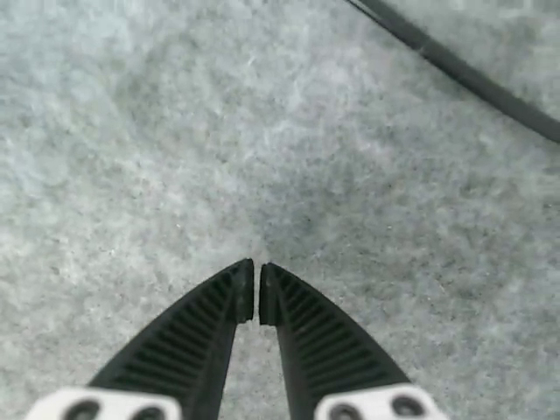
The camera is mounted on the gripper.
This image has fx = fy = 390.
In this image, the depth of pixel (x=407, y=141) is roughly 12.3 cm.
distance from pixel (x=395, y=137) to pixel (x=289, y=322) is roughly 6.5 cm
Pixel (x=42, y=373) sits 13.9 cm from the camera.
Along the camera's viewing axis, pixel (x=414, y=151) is 12.4 cm out.
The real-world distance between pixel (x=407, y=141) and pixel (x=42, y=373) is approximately 14.8 cm.
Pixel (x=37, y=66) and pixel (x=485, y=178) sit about 14.0 cm from each other.
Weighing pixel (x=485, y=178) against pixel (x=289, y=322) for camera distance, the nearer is pixel (x=289, y=322).
